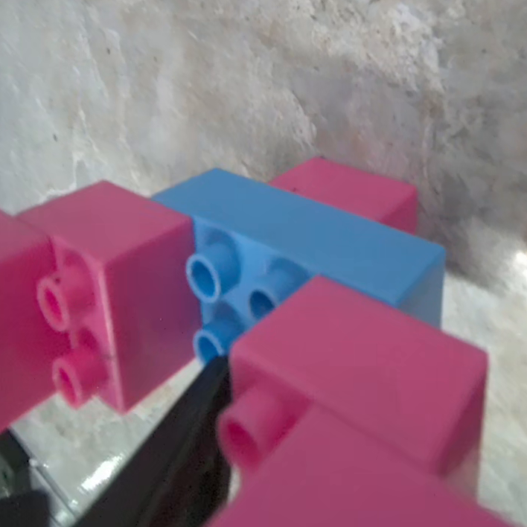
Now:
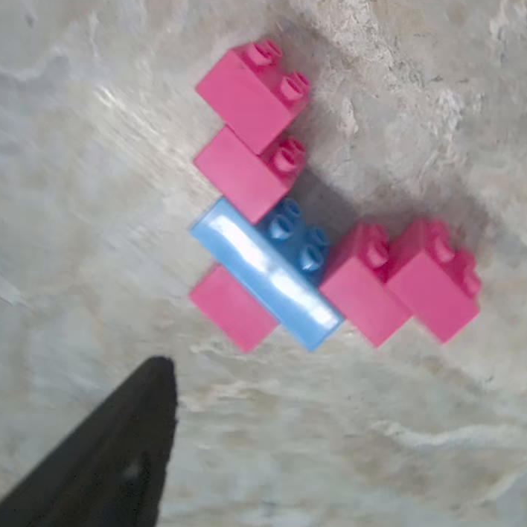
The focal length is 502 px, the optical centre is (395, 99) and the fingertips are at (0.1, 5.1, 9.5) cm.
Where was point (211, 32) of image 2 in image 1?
[148, 77]
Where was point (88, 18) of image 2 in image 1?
[79, 115]
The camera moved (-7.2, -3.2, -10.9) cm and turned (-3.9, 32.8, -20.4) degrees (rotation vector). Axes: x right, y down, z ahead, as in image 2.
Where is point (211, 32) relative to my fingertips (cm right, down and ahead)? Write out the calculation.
Match in image 1: (148, 77)
Lens distortion: small
Corrected for the turn = (148, 77) rotated by (3.9, -32.8, 20.4) degrees = (-379, -211)
Parallax in x = -379 - 211 = -590 px
Pixels from centre = -379 - 395 = -774 px
Depth = (focal length * move right - pixels from centre * move ahead) / parallax = (502 * (-7.2) - (-774) * (-10.9)) / (-590) = (-3614.4 - 8436.6) / (-590) = -12051 / (-590) = 20.4 cm
Right of the camera ~ -7.4 cm
Down from the camera ~ -2.5 cm
Offset = (right, down, depth) - fingertips = (-7.4, -2.5, 20.4) - (0.1, 5.1, 9.5) = (-7.5, -7.6, 10.9) cm
Between the fingers? no
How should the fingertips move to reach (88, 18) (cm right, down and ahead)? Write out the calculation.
Match in image 1: (79, 115)
Lens distortion: small
Corrected for the turn = (79, 115) rotated by (3.9, -32.8, 20.4) degrees = (-634, -230)
Parallax in x = -634 - 88 = -722 px
Pixels from centre = -634 - 395 = -1029 px
Depth = (focal length * move right - pixels from centre * move ahead) / parallax = (502 * (-7.2) - (-1029) * (-10.9)) / (-722) = (-3614.4 - 11216.1) / (-722) = -14830.5 / (-722) = 20.5 cm
Right of the camera ~ -12.5 cm
Down from the camera ~ -3.1 cm
Offset = (right, down, depth) - fingertips = (-12.5, -3.1, 20.5) - (0.1, 5.1, 9.5) = (-12.6, -8.2, 11.0) cm
Between the fingers? no
